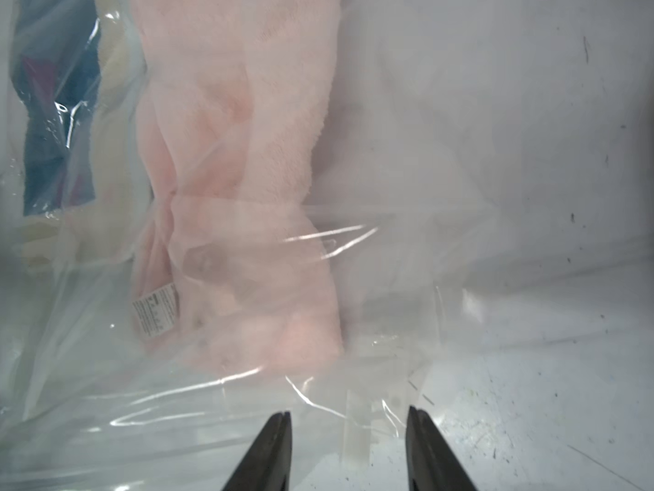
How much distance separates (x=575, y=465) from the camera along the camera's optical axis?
155 mm

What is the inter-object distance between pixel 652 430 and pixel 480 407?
8.1 centimetres

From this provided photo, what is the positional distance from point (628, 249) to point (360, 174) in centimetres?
15.4

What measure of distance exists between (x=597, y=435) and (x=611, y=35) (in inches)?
7.86

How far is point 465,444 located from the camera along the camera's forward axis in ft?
0.58

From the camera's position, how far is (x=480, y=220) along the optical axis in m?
0.18

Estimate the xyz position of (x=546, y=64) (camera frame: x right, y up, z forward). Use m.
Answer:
(0.125, 0.096, 0.168)

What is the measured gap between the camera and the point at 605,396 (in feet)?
0.50

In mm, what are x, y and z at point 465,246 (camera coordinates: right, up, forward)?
(85, -1, 182)

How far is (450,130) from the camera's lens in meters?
0.19

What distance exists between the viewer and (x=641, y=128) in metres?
0.15

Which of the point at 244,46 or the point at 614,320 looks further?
the point at 244,46

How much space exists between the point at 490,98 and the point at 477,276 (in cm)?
9.9

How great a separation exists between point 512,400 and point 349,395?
101 mm

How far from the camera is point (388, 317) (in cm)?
19.9

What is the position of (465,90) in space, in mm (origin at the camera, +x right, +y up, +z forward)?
(85, 88, 184)

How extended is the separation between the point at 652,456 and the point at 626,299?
0.07 meters

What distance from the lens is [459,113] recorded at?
185mm

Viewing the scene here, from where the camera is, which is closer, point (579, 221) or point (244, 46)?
point (579, 221)

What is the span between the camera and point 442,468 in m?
0.07
